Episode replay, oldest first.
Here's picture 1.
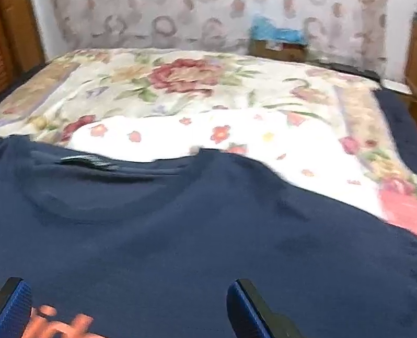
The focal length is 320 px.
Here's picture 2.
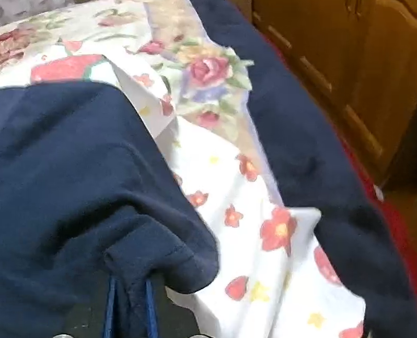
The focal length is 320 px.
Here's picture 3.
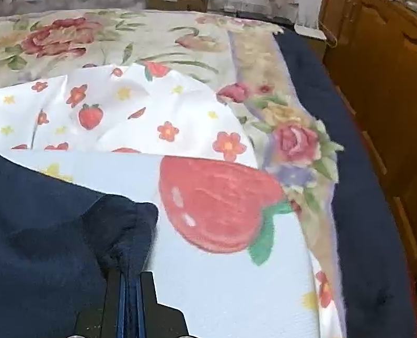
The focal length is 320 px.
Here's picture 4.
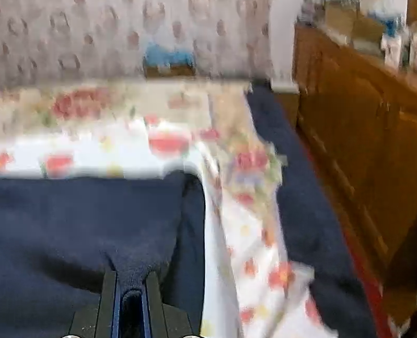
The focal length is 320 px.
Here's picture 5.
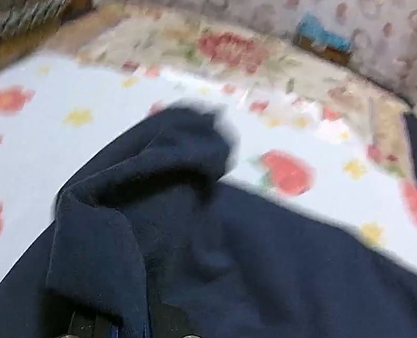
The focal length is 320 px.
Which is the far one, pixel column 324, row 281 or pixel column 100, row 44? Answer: pixel column 100, row 44
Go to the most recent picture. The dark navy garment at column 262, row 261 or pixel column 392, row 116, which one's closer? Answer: the dark navy garment at column 262, row 261
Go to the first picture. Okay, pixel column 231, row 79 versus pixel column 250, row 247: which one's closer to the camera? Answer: pixel column 250, row 247
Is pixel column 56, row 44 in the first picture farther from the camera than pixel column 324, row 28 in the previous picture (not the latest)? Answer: yep
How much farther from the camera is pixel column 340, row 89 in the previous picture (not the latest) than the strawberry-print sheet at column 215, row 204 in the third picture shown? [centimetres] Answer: 139.4 cm
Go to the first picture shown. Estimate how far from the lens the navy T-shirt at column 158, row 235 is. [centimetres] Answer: 21.5 cm
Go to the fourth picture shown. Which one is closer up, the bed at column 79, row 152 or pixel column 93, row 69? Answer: the bed at column 79, row 152
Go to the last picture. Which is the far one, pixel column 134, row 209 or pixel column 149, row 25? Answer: pixel column 149, row 25
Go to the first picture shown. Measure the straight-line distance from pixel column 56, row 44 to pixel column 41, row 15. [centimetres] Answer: 26.2 cm
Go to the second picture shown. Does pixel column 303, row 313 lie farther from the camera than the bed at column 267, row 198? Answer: nope
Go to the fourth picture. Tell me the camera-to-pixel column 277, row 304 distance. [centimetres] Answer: 48.4 cm
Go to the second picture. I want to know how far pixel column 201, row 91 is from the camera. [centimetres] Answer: 68.3 cm
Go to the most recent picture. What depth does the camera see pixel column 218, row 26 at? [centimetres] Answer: 127.4 cm
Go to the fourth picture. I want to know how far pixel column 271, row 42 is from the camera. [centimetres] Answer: 208.8 cm
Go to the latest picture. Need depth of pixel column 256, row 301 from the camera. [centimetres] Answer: 15.3 cm
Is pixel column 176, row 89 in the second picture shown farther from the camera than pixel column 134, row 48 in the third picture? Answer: nope
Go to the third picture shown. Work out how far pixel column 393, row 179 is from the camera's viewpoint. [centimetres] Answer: 119.2 cm
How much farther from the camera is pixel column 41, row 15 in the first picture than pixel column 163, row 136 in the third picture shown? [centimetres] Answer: 136.3 cm
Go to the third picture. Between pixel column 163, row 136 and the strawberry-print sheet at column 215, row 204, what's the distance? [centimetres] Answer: 35.3 cm
